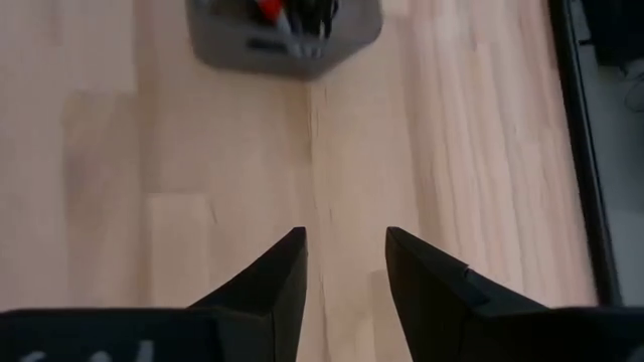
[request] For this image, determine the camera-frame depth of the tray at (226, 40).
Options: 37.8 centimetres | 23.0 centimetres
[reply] 23.0 centimetres
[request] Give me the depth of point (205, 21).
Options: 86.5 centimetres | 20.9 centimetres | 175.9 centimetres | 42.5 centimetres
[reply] 20.9 centimetres
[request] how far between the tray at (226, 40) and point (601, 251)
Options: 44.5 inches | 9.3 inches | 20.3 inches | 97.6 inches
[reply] 20.3 inches
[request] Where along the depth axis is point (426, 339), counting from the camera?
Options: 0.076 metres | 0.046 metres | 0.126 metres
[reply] 0.076 metres
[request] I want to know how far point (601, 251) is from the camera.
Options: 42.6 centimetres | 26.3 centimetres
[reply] 42.6 centimetres
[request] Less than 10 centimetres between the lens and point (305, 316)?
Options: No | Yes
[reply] No
